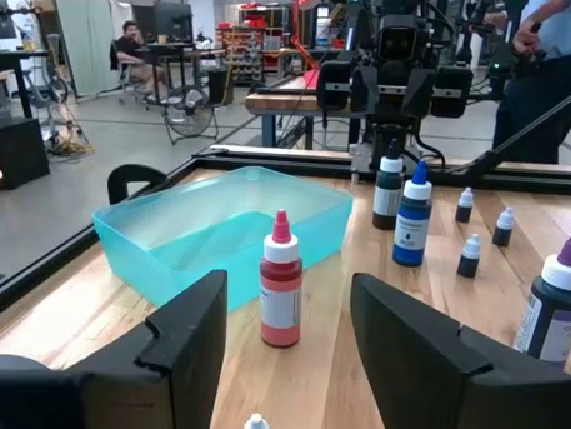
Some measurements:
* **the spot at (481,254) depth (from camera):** 50 centimetres
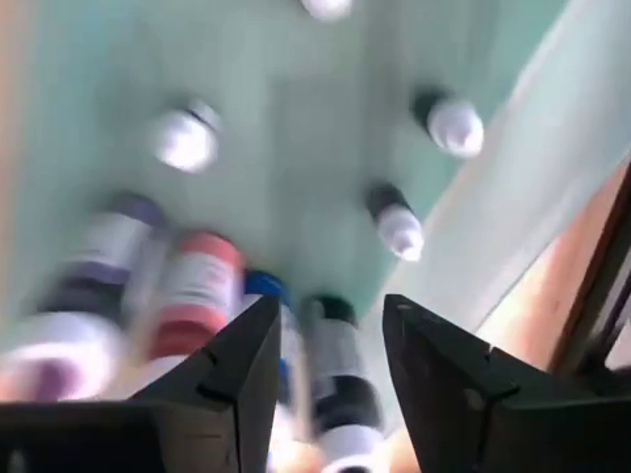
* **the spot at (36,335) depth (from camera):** 14 centimetres
